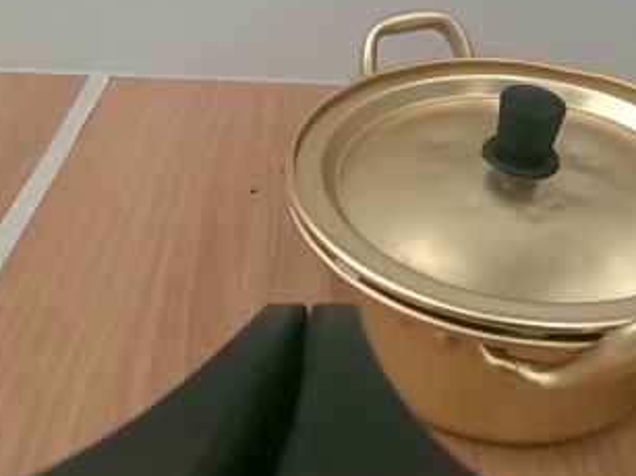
In order to be centred horizontally, the black knob would have to be shifted to the left.
The answer for where the gold pot at (539, 268) is vertically in the image relative to the black knob is down.
Horizontal centring requires the gold pot at (539, 268) to move toward the left.
